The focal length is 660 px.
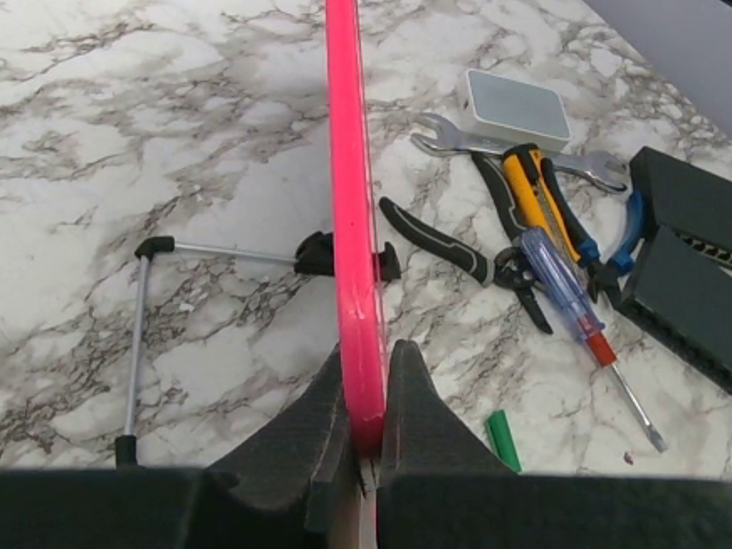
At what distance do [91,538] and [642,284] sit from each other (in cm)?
54.2

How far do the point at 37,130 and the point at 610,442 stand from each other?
0.448 meters

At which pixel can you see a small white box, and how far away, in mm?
[517,108], 598 mm

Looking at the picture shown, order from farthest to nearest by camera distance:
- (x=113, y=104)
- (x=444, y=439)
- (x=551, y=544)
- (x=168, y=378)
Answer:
1. (x=113, y=104)
2. (x=168, y=378)
3. (x=444, y=439)
4. (x=551, y=544)

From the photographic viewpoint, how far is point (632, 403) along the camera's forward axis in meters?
0.481

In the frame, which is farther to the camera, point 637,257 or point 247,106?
point 637,257

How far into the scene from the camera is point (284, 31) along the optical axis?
0.585 m

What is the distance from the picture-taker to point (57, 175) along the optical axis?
435 millimetres

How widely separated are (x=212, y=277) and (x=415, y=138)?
0.225 metres

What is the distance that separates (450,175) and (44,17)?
0.334 meters

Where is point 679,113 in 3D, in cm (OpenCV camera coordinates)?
(36.1, -18.6, 73.4)

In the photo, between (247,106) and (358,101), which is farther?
(247,106)

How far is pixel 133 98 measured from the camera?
0.488 meters

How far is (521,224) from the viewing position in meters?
0.535

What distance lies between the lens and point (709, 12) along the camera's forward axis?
73.2cm

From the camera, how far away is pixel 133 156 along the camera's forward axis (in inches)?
18.15

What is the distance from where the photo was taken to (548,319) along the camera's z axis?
19.71 inches

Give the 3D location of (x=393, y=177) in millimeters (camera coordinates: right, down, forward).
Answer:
(23, -79, 531)

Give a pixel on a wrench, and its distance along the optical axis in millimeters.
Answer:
[445, 140], 567 millimeters
